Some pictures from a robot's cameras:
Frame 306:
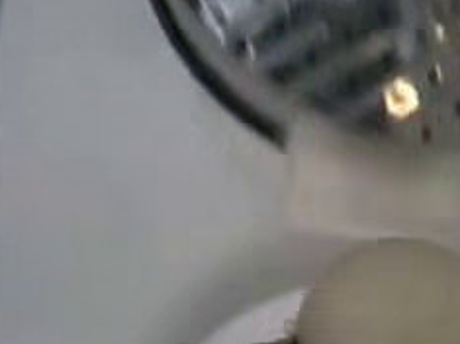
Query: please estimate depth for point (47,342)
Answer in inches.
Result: Approx. 18.8 in.
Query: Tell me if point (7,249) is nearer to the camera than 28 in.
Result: Yes.
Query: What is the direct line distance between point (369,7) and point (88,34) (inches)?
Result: Approx. 9.6 in.
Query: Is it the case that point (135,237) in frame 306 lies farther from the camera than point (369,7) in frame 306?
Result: Yes.
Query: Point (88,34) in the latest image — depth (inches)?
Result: Approx. 20.6 in.
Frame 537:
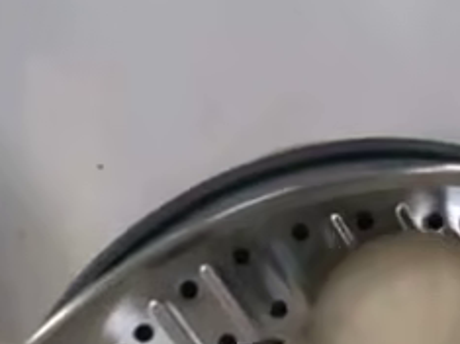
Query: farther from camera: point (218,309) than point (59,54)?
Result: No.
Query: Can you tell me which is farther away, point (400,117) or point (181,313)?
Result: Point (400,117).
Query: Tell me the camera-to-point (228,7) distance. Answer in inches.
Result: Approx. 14.9 in.
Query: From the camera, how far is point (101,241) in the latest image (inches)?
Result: Approx. 15.7 in.
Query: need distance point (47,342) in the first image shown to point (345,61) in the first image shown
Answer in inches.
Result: Approx. 11.3 in.
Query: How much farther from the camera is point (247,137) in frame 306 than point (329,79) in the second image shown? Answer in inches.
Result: 4.7 in.
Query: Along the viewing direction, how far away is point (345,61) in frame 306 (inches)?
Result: Approx. 13.9 in.
